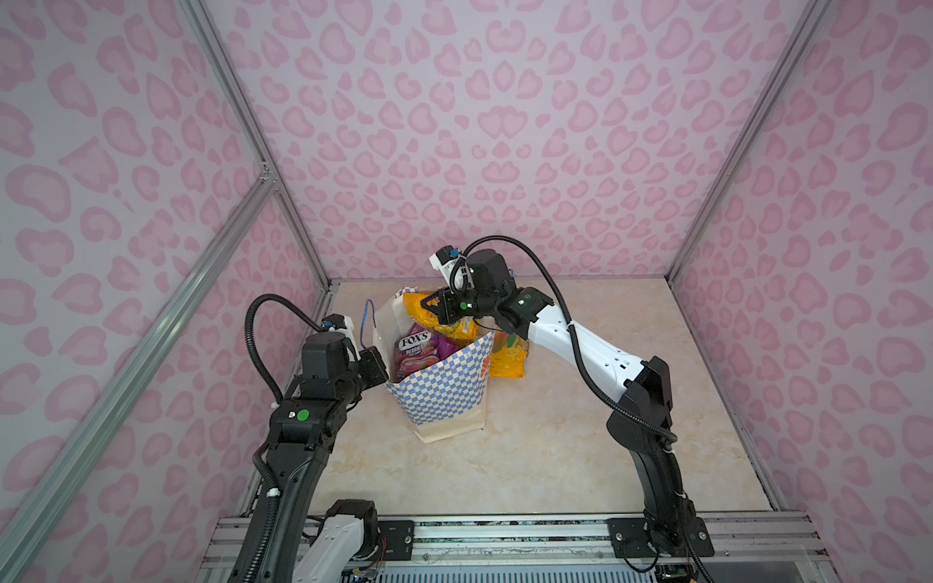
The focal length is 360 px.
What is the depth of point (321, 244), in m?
1.144
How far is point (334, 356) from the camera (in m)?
0.535
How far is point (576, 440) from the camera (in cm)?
88.7
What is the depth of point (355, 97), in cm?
84.1
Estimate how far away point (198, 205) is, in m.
0.725
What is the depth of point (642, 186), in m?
1.015
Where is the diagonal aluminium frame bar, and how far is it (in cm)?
(117, 396), 53.0 cm
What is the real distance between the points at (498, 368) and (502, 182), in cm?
50.6
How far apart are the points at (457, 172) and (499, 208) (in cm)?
16.2
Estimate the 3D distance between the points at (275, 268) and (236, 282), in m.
0.161
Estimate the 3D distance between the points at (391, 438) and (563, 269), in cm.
76.6
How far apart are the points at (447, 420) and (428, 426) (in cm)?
4.3
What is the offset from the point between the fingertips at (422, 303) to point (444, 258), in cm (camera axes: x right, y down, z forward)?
5.7, -8.6, -7.8
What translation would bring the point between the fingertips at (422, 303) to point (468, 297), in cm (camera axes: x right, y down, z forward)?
10.3, -0.9, -9.0
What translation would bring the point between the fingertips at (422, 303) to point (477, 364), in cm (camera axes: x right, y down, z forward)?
12.0, 12.9, -2.1
